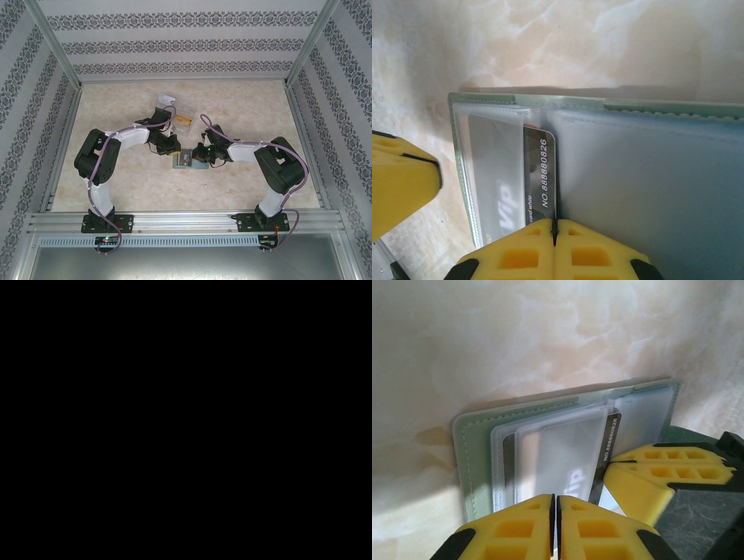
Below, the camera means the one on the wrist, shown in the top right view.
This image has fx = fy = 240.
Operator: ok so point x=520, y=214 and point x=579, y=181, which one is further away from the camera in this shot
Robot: Farther: point x=520, y=214
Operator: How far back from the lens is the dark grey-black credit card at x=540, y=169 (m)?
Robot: 0.098 meters, roughly.
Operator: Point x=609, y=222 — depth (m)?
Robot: It's roughly 0.085 meters from the lens.
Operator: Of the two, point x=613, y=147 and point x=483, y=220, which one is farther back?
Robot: Point x=483, y=220, by depth.
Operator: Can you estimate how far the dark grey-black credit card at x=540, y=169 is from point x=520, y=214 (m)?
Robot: My estimate is 0.033 meters.
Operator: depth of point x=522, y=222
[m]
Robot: About 0.117 meters.
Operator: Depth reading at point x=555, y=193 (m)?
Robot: Approximately 0.096 meters.
